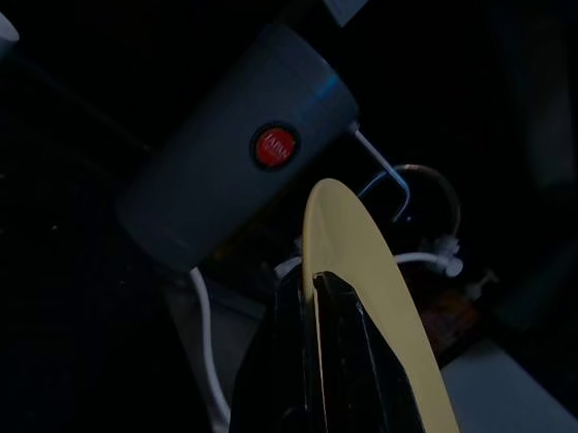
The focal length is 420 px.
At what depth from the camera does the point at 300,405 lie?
7.0cm

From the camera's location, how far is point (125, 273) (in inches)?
14.03

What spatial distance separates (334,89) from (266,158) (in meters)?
0.083

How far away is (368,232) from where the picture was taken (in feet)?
0.715

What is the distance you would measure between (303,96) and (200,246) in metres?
0.172

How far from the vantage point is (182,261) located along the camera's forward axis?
409mm

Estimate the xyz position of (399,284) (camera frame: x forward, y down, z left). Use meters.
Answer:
(0.238, 0.038, -0.062)

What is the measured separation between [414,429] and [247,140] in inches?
12.28

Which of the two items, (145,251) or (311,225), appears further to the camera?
(145,251)

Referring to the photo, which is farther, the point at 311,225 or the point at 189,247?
the point at 189,247

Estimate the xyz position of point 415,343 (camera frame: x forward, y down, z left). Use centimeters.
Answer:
(23.6, 7.1, -7.0)

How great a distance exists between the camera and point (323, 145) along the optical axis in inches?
15.27

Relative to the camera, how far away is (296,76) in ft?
1.138

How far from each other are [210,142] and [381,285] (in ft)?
0.672

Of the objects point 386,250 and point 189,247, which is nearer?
point 386,250

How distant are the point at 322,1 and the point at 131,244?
0.318m

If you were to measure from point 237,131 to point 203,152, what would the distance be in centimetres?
3.6

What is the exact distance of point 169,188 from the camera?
0.370 meters

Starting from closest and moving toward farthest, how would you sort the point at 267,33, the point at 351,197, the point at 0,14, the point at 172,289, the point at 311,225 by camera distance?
the point at 311,225 < the point at 351,197 < the point at 0,14 < the point at 267,33 < the point at 172,289

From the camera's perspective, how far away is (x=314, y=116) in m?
0.360

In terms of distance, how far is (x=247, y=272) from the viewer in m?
0.602

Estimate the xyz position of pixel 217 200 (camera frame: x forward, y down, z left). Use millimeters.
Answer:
(379, -14, 65)

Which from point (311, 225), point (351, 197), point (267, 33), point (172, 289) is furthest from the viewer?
point (172, 289)
